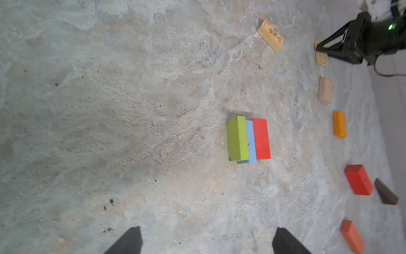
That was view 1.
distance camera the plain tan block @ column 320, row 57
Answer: 18 inches
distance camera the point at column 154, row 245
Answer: 8 inches
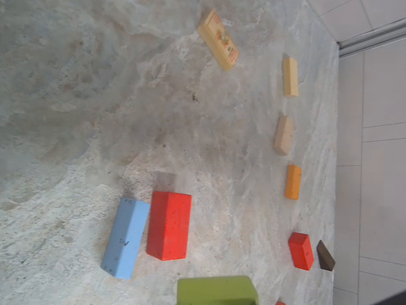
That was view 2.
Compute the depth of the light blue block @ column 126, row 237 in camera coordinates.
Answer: 8 inches
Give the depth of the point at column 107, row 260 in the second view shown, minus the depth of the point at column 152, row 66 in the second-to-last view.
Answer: -2 inches
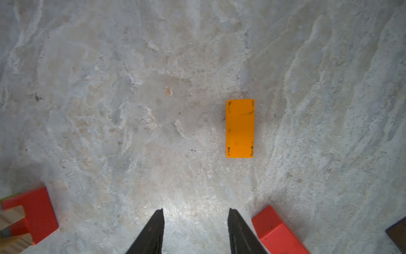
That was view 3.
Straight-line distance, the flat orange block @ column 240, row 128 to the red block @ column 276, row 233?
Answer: 4 inches
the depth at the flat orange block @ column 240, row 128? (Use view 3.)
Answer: 6 inches
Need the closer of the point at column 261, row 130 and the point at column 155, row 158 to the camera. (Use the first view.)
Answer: the point at column 155, row 158
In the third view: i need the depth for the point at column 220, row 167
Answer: 7 inches
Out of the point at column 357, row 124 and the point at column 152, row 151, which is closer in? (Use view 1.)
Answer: the point at column 152, row 151
